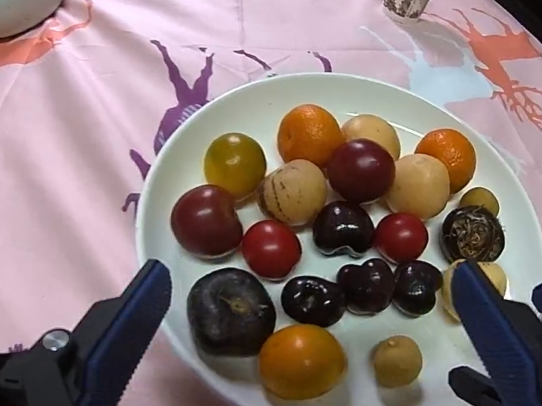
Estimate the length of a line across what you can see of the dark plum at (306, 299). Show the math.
Actual size ≈ 3.2 cm
Edges: (281, 295), (345, 307)
Size in the image = sqrt((345 - 281)^2 + (307 - 295)^2) = 65 px
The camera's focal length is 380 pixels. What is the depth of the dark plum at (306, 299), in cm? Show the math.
Depth = focal length * actual size / size in the image = 380 * 3.2 / 65 = 18.7 cm
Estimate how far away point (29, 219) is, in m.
0.204
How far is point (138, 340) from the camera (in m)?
0.086
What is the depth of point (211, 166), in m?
0.219
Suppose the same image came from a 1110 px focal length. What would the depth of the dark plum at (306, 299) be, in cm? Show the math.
Depth = focal length * actual size / size in the image = 1110 * 3.2 / 65 = 54.6 cm
